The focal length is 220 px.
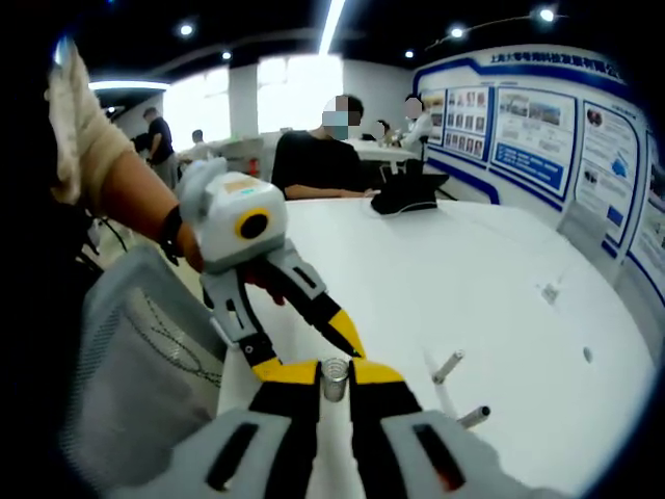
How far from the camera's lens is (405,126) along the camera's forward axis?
4002mm

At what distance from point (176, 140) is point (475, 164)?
557.7cm

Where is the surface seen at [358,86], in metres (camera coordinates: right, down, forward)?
(0.472, -3.517, 3.474)

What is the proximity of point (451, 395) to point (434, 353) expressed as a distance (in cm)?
6.2

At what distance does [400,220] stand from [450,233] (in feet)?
0.450

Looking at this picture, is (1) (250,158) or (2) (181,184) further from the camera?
(1) (250,158)

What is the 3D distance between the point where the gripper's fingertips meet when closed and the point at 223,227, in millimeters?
114

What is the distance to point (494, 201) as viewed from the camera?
2.188 metres

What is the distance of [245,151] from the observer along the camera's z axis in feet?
12.624

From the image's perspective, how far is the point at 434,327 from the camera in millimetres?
271

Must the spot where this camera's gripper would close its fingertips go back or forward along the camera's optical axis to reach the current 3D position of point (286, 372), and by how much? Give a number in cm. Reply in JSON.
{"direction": "back", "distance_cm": 4.2}

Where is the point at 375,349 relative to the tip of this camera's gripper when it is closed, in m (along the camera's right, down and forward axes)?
(0.044, 0.050, 0.121)

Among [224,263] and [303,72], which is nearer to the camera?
[224,263]

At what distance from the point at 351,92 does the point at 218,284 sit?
4818 mm

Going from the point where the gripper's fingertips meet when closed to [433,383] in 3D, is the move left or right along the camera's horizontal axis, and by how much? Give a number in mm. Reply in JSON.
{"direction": "right", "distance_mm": 108}

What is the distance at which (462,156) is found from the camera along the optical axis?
8.610 ft

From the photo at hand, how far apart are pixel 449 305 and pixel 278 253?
0.266 meters

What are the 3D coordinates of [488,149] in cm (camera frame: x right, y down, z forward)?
(196.9, -139.9, 204.8)

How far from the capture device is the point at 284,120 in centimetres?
370.9

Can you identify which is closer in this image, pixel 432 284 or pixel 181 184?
pixel 181 184

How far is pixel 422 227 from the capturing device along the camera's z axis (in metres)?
0.523

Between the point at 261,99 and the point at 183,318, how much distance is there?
474.1 cm

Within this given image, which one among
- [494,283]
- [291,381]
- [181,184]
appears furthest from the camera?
[494,283]

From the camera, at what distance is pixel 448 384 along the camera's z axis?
0.653 ft

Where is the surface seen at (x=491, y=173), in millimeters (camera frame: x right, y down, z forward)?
(1986, -1077, 2110)

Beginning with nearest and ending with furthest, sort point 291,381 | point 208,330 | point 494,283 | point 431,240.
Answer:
1. point 291,381
2. point 208,330
3. point 494,283
4. point 431,240

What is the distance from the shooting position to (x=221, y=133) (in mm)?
3542
